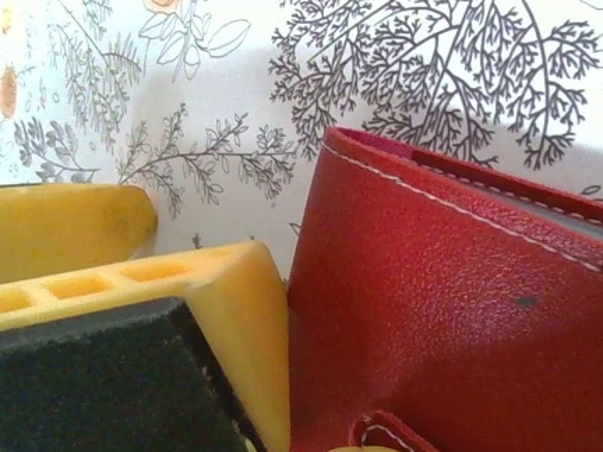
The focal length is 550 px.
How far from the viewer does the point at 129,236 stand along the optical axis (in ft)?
0.600

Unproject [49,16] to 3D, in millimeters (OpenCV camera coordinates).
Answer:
(-112, -94, 263)

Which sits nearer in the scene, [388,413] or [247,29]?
[388,413]

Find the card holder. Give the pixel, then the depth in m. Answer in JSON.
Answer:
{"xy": [508, 338], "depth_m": 0.072}

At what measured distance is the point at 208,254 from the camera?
9.7 centimetres

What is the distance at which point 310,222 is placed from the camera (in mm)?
101

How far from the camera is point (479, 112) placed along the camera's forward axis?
0.096 metres

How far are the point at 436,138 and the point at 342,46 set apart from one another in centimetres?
3.4

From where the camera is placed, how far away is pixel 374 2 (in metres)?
0.115

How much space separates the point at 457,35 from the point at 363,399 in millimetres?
68

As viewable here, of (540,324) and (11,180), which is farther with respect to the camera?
(11,180)

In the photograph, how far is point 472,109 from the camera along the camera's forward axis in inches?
3.80

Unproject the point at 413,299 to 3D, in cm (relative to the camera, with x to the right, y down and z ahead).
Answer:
(1.8, 1.1, 8.4)

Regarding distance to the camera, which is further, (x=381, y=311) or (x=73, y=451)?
(x=381, y=311)

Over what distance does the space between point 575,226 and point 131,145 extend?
161mm

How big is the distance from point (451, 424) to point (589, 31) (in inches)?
2.52

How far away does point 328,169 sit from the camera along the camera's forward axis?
9.6 cm

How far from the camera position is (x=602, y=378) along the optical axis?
63 millimetres
